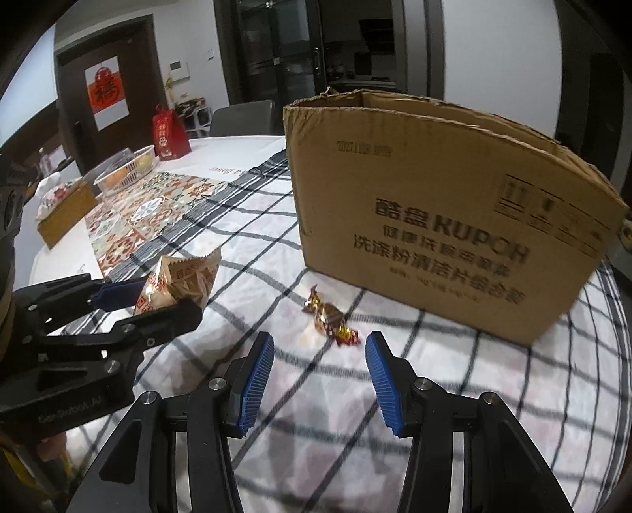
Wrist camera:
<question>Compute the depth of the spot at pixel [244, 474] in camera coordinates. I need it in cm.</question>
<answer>It's about 10.9 centimeters away.</answer>
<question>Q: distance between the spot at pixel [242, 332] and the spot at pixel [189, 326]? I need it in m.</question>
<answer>~0.069 meters</answer>
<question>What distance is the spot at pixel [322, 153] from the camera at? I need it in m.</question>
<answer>I'd say 0.140 meters.</answer>
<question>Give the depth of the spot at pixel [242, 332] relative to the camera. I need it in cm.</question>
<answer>It's 18.5 centimeters away.</answer>
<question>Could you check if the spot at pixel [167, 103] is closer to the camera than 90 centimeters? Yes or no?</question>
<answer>no</answer>
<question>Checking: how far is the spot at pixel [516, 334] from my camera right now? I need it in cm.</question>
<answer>About 14.5 centimeters.</answer>
